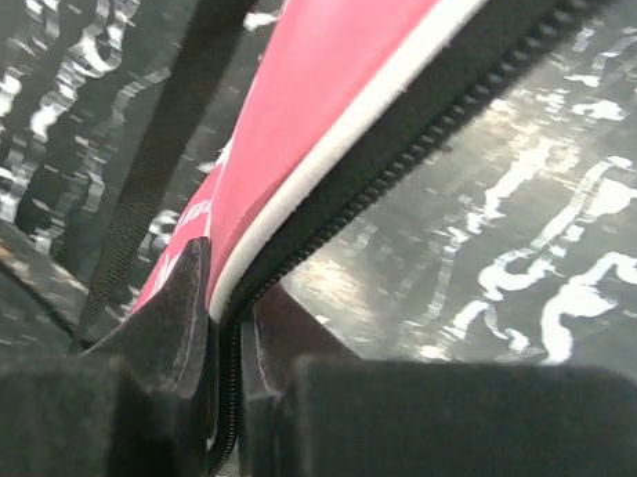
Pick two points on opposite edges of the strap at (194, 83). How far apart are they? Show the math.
True size: about 2.9 cm
Edge pixels: (172, 72), (212, 92)
Size in pixels = sqrt((212 - 172)^2 + (92 - 72)^2) = 45 px
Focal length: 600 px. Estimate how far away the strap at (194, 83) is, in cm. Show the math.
Distance from the camera = focal length * true size / size in pixels = 600 * 2.9 / 45 = 38.7 cm
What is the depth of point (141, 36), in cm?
38.3
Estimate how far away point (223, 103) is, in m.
0.374
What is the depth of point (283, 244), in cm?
8.6
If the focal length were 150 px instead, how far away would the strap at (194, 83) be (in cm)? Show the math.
Distance from the camera = focal length * true size / size in pixels = 150 * 2.9 / 45 = 9.7 cm
